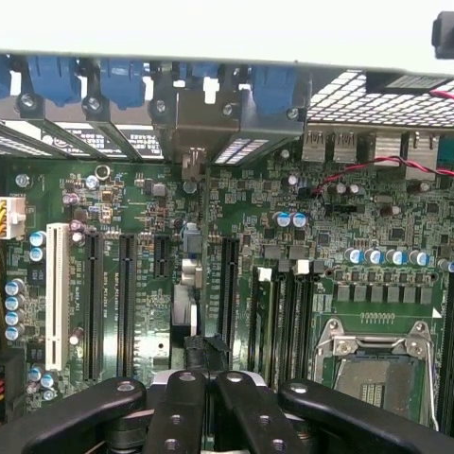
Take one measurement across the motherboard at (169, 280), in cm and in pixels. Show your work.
Real size ≈ 27.3 cm
Opposite edges: (8, 274), (447, 292)
Size in the image = √((447 - 8)² + (292 - 274)²) = 439 px
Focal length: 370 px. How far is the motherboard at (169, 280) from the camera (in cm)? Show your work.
Depth = focal length · real size / size in the image = 370 · 27.3 / 439 = 23.0 cm
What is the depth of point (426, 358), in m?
0.234
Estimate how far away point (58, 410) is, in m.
0.088
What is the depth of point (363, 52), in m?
0.074
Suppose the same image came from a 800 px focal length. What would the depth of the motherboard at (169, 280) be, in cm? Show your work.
Depth = focal length · real size / size in the image = 800 · 27.3 / 439 = 49.7 cm
